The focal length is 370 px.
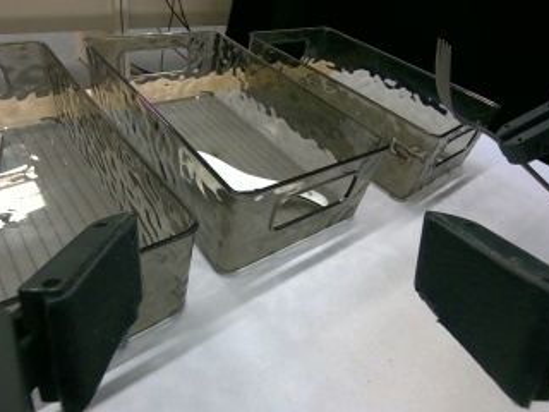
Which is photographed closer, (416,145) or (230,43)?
(416,145)

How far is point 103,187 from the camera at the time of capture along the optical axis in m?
0.296

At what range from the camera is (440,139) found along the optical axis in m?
0.332

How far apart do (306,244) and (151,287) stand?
145 millimetres

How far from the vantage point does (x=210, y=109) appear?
439mm

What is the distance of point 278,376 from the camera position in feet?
0.712

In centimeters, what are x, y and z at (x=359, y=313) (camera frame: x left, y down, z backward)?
(-5.9, 7.5, -26.5)

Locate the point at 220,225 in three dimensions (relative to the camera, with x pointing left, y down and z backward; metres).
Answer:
(0.035, 0.013, -0.237)

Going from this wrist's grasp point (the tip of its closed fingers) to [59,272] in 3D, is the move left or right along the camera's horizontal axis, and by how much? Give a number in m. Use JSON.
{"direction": "left", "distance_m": 0.041}

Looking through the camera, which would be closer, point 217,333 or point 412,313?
point 217,333

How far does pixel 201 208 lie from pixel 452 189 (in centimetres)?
29.7

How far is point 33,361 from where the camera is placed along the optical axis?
60 mm

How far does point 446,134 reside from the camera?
1.115 feet

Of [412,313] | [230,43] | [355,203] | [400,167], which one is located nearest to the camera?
[412,313]

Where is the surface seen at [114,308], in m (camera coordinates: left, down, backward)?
(0.035, 0.022, -0.078)

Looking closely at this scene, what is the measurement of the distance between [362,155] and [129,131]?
19.6cm

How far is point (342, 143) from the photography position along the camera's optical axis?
1.097ft

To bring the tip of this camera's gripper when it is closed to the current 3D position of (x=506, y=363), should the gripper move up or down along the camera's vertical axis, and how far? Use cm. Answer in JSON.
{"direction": "down", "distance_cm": 2.2}

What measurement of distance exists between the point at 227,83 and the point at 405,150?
21.9 cm

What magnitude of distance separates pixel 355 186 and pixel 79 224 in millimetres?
213

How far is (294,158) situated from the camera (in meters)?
0.390

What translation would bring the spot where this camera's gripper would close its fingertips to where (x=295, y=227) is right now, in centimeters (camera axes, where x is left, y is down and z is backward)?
(-1.3, 0.9, -16.7)

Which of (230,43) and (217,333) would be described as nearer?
(217,333)

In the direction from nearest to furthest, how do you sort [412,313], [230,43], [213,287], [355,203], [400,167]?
[213,287], [412,313], [355,203], [400,167], [230,43]

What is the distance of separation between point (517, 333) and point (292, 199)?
0.899ft

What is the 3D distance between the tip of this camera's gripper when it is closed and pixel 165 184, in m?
0.115

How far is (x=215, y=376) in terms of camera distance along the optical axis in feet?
0.683
